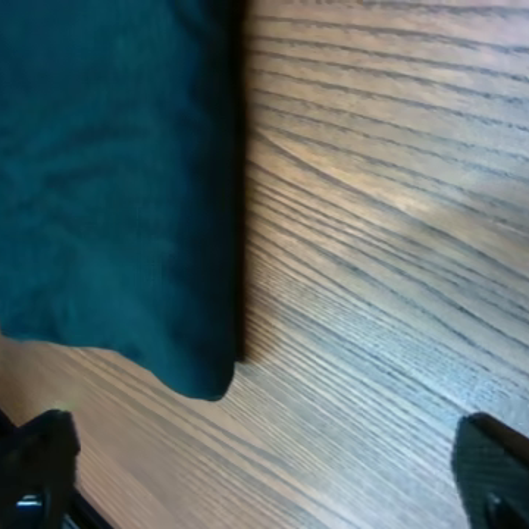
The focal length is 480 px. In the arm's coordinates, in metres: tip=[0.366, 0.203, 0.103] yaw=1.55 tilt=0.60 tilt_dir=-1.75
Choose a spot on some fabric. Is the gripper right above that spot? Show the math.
Fabric: pixel (103, 134)
Going straight down, the gripper lands at: (429, 274)
Error right in the image ~ -0.152 m
Error up in the image ~ 0.046 m
Image right, in the arm's axes = (cos(yaw), sin(yaw)) = (cos(1.55), sin(1.55)) = (0.021, 1.000)
Image up, in the arm's axes = (-sin(yaw), cos(yaw)) = (-1.000, 0.021)
Move = error right * image right + error up * image up = -0.152 * (0.021, 1.000) + 0.046 * (-1.000, 0.021) = (-0.049, -0.151) m
Target = tip + move = (0.366, 0.203) + (-0.049, -0.151) = (0.317, 0.052) m
Length of the move = sqrt((-0.049)**2 + (-0.151)**2) = 0.159 m
Lined up (within 0.02 m)? 0.159 >= 0.02, so no
